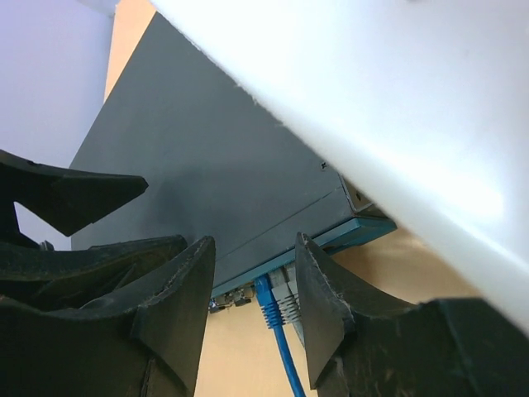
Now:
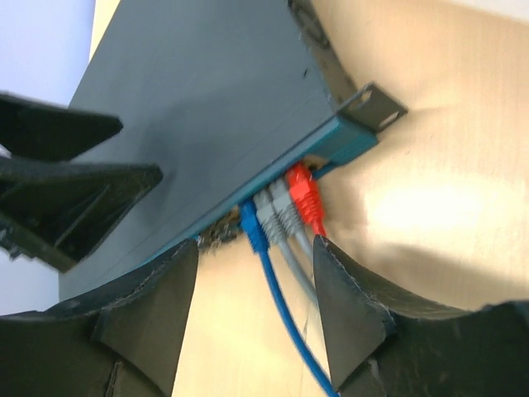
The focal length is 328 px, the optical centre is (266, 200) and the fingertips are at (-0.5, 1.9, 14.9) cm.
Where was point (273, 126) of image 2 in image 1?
[291, 211]
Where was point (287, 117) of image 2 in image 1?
[305, 205]
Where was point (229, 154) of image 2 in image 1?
[246, 228]
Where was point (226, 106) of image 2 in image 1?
[243, 179]
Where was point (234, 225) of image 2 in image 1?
[248, 289]
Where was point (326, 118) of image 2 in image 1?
[345, 217]
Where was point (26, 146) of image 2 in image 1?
[58, 213]
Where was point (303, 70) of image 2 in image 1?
[321, 163]
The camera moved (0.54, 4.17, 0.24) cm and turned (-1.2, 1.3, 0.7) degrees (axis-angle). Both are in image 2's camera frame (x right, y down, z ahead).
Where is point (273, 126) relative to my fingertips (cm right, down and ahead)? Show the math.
Same point in image 1: (291, 211)
Lens distortion: small
Without the rotation = (291, 211) rotated by (1.2, -1.3, -0.7) degrees = (284, 204)
Disparity in y = 204 - 126 = 78 px
Pixels from centre = 204 - 200 = 4 px
Depth = (focal length × move down - pixels from centre × move ahead) / disparity = (328 × 4.17 - 4 × 0.24) / 78 = (1367.76 - 0.96) / 78 = 1366.8 / 78 = 17.5 cm
Right of the camera = (x - centre x) × depth / focal length = (273 - 266) × 17.5 / 328 = 0.4 cm
Down from the camera = (y - centre y) × depth / focal length = (126 - 200) × 17.5 / 328 = -3.9 cm
From the fingertips = (right, down, depth) - fingertips = (0.4, -3.9, 17.5) - (-0.5, 1.9, 14.9) = (0.9, -5.8, 2.6) cm
Between the fingers? no
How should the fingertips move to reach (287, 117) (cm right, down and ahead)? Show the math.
Same point in image 1: (305, 205)
Lens distortion: small
Without the rotation = (305, 205) rotated by (1.2, -1.3, -0.7) degrees = (297, 198)
Disparity in y = 198 - 117 = 81 px
Pixels from centre = 198 - 200 = -2 px
Depth = (focal length × move down - pixels from centre × move ahead) / disparity = (328 × 4.17 - (-2) × 0.24) / 81 = (1367.76 - (-0.48)) / 81 = 1368.24 / 81 = 16.9 cm
Right of the camera = (x - centre x) × depth / focal length = (287 - 266) × 16.9 / 328 = 1.1 cm
Down from the camera = (y - centre y) × depth / focal length = (117 - 200) × 16.9 / 328 = -4.3 cm
From the fingertips = (right, down, depth) - fingertips = (1.1, -4.3, 16.9) - (-0.5, 1.9, 14.9) = (1.6, -6.2, 2.0) cm
Between the fingers? no
